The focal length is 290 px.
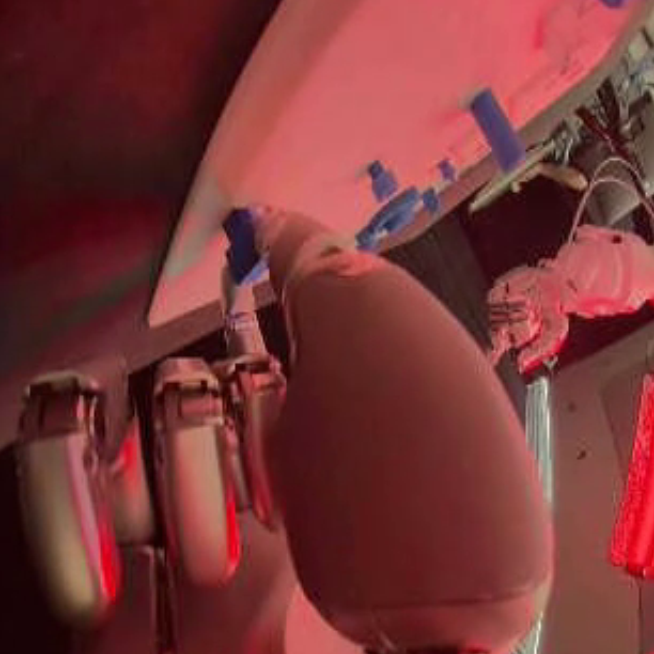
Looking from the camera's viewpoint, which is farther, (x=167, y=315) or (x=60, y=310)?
(x=167, y=315)

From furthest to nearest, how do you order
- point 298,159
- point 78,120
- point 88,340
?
1. point 88,340
2. point 298,159
3. point 78,120

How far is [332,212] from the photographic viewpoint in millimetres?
175

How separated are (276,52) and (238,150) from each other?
2.8 cm

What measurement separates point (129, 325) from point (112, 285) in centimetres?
5.4

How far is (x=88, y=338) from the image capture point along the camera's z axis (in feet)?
0.441

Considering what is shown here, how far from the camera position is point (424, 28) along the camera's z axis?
0.064 metres

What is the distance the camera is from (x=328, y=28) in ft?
0.181

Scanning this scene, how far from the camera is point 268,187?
0.332 feet

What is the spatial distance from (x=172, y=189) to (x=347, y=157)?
72mm

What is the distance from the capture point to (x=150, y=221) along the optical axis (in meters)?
0.099

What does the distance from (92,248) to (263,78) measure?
81mm

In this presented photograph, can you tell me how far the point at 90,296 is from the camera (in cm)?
10.7

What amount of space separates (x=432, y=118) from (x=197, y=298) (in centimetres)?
16.5

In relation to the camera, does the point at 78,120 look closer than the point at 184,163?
Yes

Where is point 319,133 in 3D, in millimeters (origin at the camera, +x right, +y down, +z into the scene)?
(-2, -52, 89)

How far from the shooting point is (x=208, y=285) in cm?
17.6

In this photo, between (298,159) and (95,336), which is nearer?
(298,159)

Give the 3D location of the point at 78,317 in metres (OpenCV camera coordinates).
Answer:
(-0.125, -0.004, 0.112)

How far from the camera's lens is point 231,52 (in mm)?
63

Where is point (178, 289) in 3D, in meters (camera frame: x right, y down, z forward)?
(-0.085, -0.017, 0.151)

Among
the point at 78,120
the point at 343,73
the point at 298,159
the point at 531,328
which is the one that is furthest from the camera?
the point at 531,328
